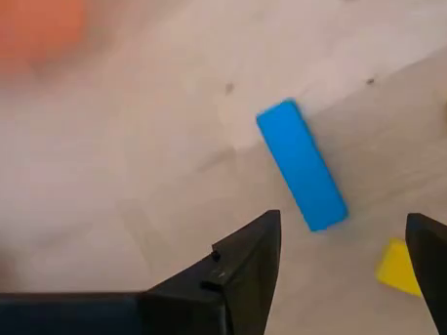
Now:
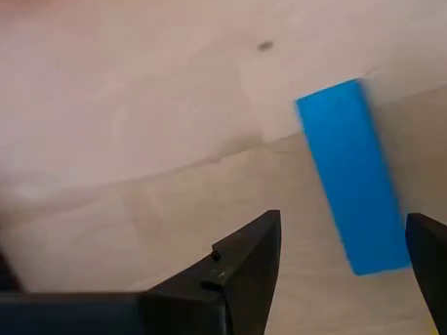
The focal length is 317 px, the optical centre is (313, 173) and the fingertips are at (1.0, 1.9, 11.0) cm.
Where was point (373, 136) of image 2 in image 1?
[310, 138]
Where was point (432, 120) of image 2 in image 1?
[344, 120]
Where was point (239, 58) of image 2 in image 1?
[213, 97]
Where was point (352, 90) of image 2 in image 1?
[289, 105]
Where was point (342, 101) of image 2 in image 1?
[284, 113]
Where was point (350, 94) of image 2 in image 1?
[289, 108]
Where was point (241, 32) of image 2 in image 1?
[213, 77]
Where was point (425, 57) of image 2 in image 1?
[331, 81]
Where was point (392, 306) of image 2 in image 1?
[341, 253]
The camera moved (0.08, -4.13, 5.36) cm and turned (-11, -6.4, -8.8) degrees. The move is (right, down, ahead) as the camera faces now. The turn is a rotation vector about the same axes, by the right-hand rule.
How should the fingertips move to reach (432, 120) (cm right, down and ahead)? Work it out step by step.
In image 1: (344, 120)
Lens distortion: small
With the camera's turn undone = (344, 120) rotated by (11, 6.4, 8.8) degrees = (396, 62)
Parallax in y = 62 − 120 = -58 px
Pixels from centre = 62 − 173 = -111 px
Depth = (focal length × move down − pixels from centre × move ahead) ÷ parallax = (317 × (-4.13) − (-111) × 5.36) ÷ (-58) = (-1309.21 − (-594.96)) ÷ (-58) = -714.25 ÷ (-58) = 12.3 cm
Right of the camera = (x − centre x) × depth ÷ focal length = (432 − 313) × 12.3 ÷ 317 = 4.6 cm
Down from the camera = (y − centre y) × depth ÷ focal length = (120 − 173) × 12.3 ÷ 317 = -2.1 cm
Offset = (right, down, depth) − fingertips = (4.6, -2.1, 12.3) − (1.0, 1.9, 11.0) = (3.6, -4.0, 1.3) cm
Between the fingers? no
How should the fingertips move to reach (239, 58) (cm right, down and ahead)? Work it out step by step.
In image 1: (213, 97)
Lens distortion: small
With the camera's turn undone = (213, 97) rotated by (11, 6.4, 8.8) degrees = (263, 19)
Parallax in y = 19 − 58 = -39 px
Pixels from centre = 19 − 173 = -154 px
Depth = (focal length × move down − pixels from centre × move ahead) ÷ parallax = (317 × (-4.13) − (-154) × 5.36) ÷ (-39) = (-1309.21 − (-825.44)) ÷ (-39) = -483.77 ÷ (-39) = 12.4 cm
Right of the camera = (x − centre x) × depth ÷ focal length = (239 − 313) × 12.4 ÷ 317 = -2.9 cm
Down from the camera = (y − centre y) × depth ÷ focal length = (58 − 173) × 12.4 ÷ 317 = -4.5 cm
Offset = (right, down, depth) − fingertips = (-2.9, -4.5, 12.4) − (1.0, 1.9, 11.0) = (-3.9, -6.4, 1.4) cm
Between the fingers? no
